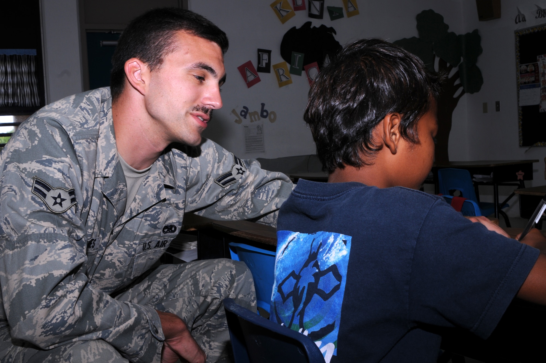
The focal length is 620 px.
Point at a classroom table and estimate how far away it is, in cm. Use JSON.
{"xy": [496, 171], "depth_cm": 413.1}
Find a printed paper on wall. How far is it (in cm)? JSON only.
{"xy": [529, 84], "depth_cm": 500.6}
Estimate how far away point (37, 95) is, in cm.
402.6
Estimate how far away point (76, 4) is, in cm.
402.6
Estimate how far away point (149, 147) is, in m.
2.066
